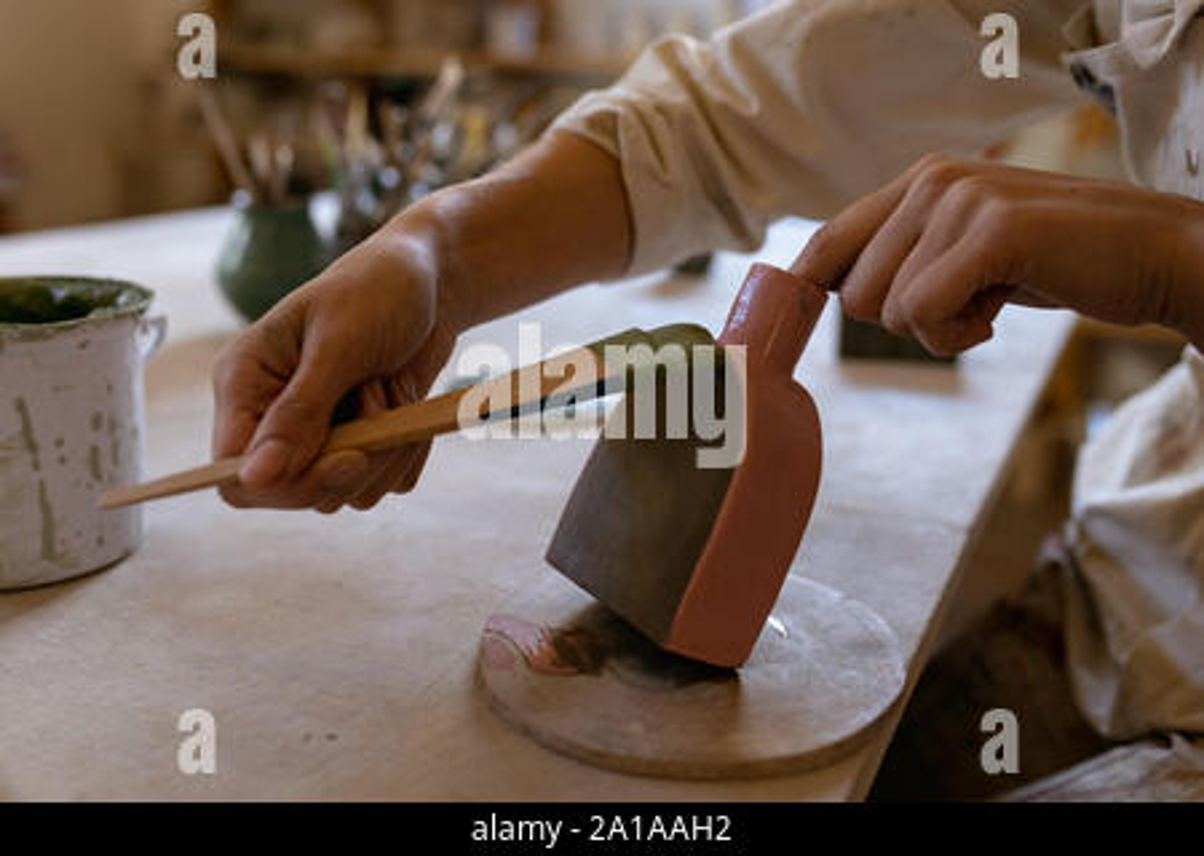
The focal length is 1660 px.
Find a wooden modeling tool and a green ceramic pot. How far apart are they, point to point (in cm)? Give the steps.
Wooden modeling tool: at (448, 413), depth ≈ 79.1 cm
Green ceramic pot: at (268, 255), depth ≈ 137.5 cm
Offset across the image ≈ 24.4 cm
Depth offset = 137.5 − 79.1 = 58.4 cm
Straight-line distance = √(offset across the image² + depth offset²) = √(24.4² + 58.4²) = 63.3 cm
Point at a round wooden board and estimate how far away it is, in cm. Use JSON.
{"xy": [683, 696], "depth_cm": 78.9}
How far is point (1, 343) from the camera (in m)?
0.854
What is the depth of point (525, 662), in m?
0.812
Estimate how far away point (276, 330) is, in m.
0.857
